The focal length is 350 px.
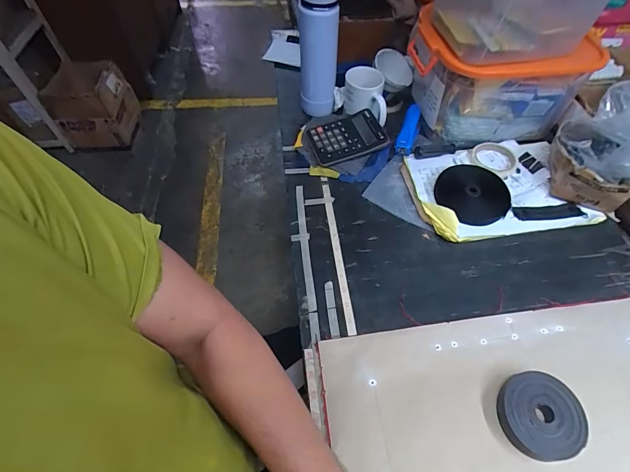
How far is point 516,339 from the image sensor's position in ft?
1.592

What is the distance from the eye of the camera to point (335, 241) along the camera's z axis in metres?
0.601

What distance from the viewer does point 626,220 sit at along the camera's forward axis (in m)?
0.599

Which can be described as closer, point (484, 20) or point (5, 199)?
point (5, 199)

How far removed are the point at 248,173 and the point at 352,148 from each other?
122.5 centimetres

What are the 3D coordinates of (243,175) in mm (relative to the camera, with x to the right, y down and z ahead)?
(-356, -309, 1831)

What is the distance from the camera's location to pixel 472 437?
16.40 inches

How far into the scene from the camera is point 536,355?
47.1 cm

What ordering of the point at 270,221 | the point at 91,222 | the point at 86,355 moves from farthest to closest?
1. the point at 270,221
2. the point at 91,222
3. the point at 86,355

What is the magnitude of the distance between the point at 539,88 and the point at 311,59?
0.494 meters

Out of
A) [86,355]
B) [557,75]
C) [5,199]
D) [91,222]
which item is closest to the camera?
[5,199]

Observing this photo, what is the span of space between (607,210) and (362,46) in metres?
0.647

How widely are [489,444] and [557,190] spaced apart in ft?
1.554

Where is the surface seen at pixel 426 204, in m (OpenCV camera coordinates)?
(0.205, -0.057, 0.625)

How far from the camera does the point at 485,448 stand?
41.0 cm

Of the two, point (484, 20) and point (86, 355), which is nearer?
point (86, 355)

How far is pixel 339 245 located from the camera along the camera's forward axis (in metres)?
0.599

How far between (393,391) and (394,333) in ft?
0.252

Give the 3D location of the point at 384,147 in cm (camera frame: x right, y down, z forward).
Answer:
(13.9, -17.5, 68.4)

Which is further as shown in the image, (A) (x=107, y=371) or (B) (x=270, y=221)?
(B) (x=270, y=221)

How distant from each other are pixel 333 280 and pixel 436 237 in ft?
0.644

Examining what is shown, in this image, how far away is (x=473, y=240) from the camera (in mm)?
589

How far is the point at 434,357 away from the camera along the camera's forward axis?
46.9 centimetres
